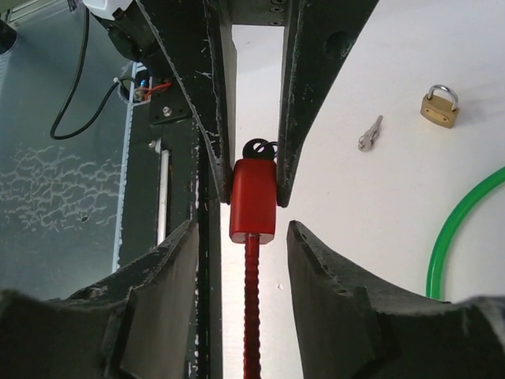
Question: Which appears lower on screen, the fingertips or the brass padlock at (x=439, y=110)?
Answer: the fingertips

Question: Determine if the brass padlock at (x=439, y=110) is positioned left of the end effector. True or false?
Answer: false

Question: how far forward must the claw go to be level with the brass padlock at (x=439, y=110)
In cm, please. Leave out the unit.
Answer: 20.3

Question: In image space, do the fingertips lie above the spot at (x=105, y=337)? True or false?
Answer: true

